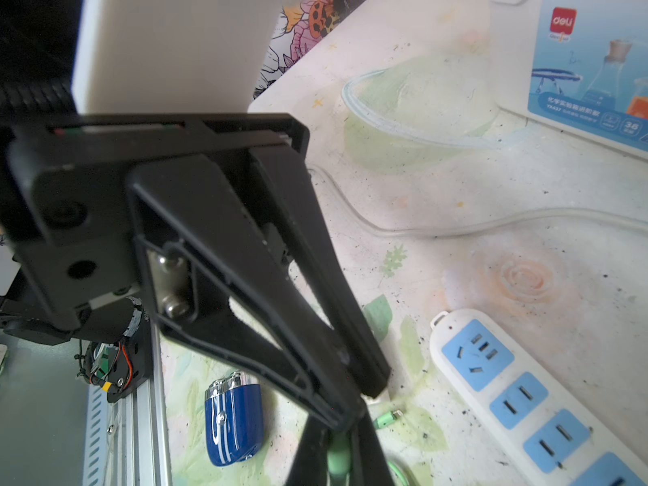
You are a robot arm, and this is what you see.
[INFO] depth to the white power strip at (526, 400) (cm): 17
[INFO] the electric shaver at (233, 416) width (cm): 5
